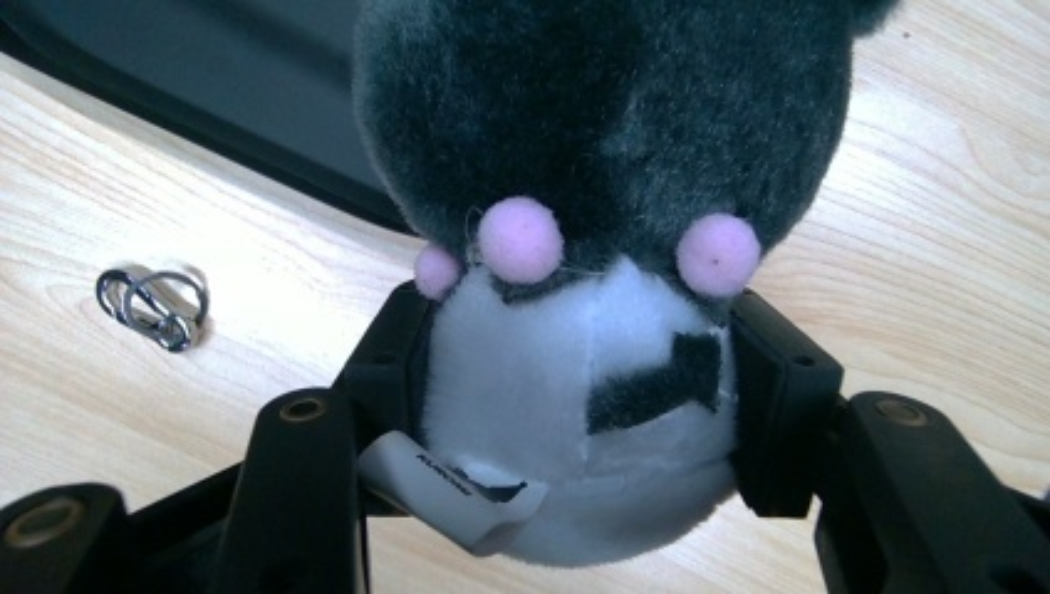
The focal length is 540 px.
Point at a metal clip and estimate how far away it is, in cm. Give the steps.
Position in the image: (169, 322)
Edge pixels: (105, 272), (200, 325)
Apparent size = √((200 - 105)² + (325 - 272)²) = 109 px
Physical size ≈ 4.5 cm
Distance = focal length · physical size / apparent size = 540 · 4.5 / 109 = 22.3 cm
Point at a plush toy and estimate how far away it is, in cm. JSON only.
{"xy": [603, 132], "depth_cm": 6.6}
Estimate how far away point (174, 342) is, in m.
0.234
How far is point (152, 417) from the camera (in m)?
0.245
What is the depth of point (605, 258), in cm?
7.2
